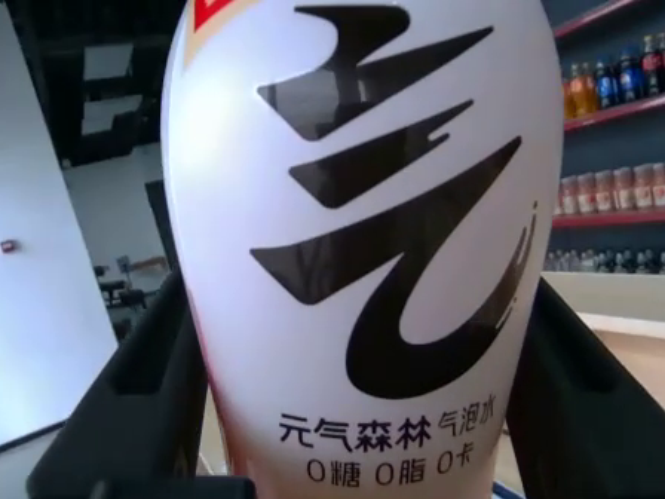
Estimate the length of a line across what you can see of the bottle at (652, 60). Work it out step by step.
True span ≈ 20.9 cm
Endpoints: (649, 35), (657, 94)
Span in pixels = √((657 - 649)² + (94 - 35)²) = 60 px
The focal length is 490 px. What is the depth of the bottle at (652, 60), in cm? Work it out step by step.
Distance = focal length · true span / span in pixels = 490 · 20.9 / 60 = 170.7 cm
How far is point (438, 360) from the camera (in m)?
0.076
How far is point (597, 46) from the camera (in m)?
1.947
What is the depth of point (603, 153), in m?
2.104
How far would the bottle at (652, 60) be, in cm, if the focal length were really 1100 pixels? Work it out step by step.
Distance = focal length · true span / span in pixels = 1100 · 20.9 / 60 = 383.2 cm
